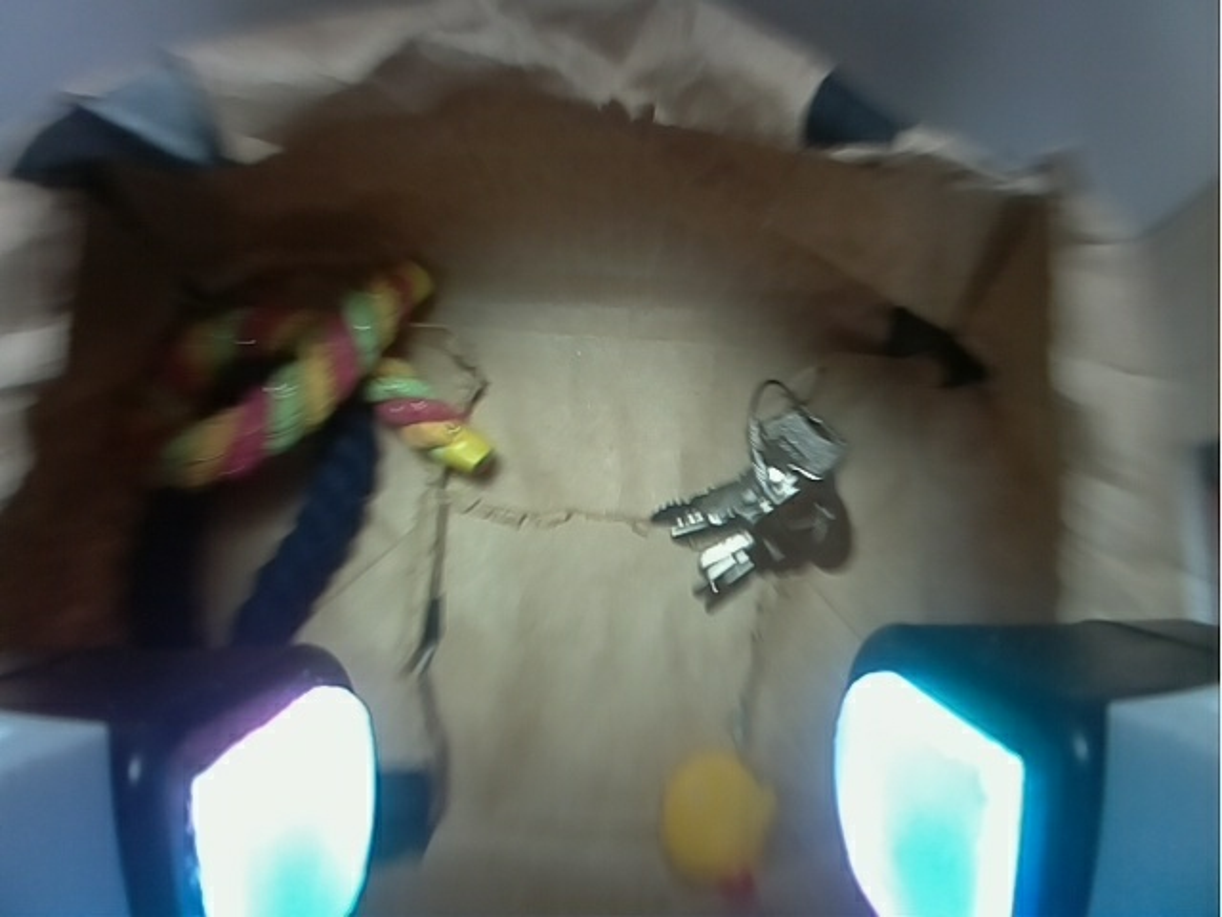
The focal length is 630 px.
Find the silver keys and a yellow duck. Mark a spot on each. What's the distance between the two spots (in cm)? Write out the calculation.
Silver keys: pixel (757, 503), depth: about 20.2 cm
Yellow duck: pixel (716, 810), depth: about 16.5 cm
Offset across the image: about 8.3 cm
Depth offset = 20.2 - 16.5 = 3.7 cm
Straight-line distance = sqrt(offset across the image^2 + depth offset^2) = sqrt(8.3^2 + 3.7^2) = 9.1 cm
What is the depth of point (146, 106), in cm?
10.6
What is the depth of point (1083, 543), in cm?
10.0
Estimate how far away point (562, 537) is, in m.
0.198
